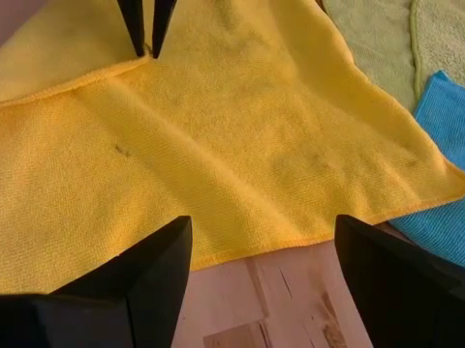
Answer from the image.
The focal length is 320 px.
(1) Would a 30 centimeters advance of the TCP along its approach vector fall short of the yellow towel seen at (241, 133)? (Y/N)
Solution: N
